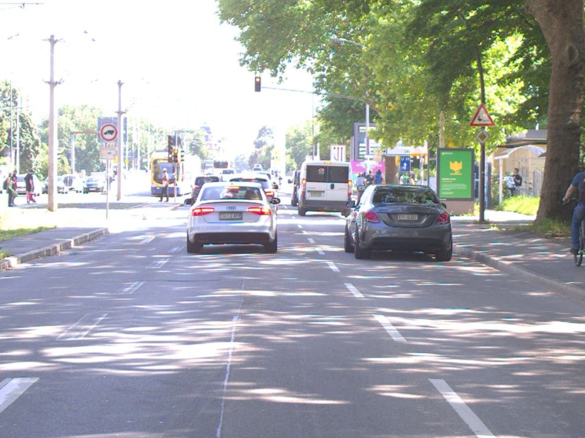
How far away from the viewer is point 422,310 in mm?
20397

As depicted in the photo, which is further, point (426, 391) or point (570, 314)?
point (570, 314)

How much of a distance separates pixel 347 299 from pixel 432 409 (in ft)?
34.5

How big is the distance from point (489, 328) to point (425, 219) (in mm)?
13209

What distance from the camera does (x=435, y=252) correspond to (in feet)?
105

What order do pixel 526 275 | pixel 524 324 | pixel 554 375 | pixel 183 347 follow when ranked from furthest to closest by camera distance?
1. pixel 526 275
2. pixel 524 324
3. pixel 183 347
4. pixel 554 375

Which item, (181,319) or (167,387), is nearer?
(167,387)

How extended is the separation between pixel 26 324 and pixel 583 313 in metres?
6.94

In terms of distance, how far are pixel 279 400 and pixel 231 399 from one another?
35 centimetres

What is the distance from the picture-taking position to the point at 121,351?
14.9 m

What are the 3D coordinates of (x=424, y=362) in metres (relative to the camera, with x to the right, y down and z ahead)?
(1.10, 1.20, 14.32)

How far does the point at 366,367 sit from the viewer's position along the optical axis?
1384 centimetres

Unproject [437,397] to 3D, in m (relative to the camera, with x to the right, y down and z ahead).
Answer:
(1.02, 1.25, 12.00)

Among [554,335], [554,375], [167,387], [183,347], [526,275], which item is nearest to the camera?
[167,387]

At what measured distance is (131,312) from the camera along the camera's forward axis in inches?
757

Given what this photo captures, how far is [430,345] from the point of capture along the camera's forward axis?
15892 mm

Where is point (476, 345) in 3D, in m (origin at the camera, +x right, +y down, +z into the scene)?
(1.73, 1.19, 16.15)

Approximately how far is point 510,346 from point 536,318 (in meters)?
3.32

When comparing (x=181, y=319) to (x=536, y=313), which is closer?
(x=181, y=319)

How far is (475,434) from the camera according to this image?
1034 cm

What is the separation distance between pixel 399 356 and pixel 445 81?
133 ft

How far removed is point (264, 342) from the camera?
51.4 feet

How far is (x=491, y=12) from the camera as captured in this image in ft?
178
